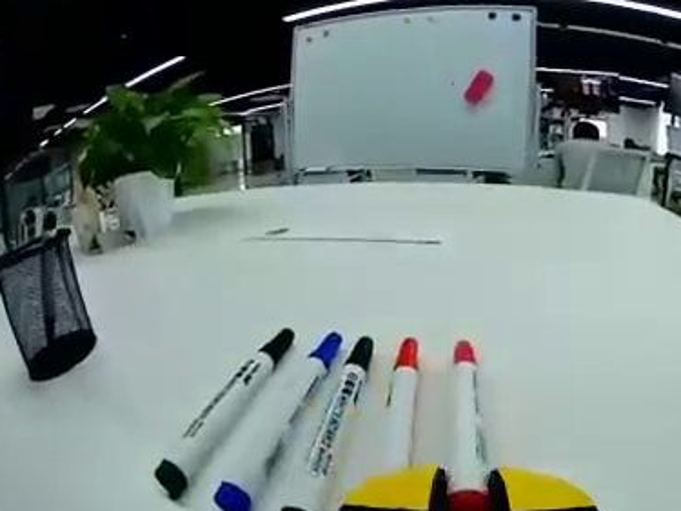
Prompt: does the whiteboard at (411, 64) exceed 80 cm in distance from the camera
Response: yes

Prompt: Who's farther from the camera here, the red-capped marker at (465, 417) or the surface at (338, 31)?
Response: the surface at (338, 31)

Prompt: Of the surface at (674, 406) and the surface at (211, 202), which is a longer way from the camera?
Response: the surface at (211, 202)

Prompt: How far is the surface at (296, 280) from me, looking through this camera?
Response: 37.0 cm

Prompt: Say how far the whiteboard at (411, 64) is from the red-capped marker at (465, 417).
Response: 137.2 cm

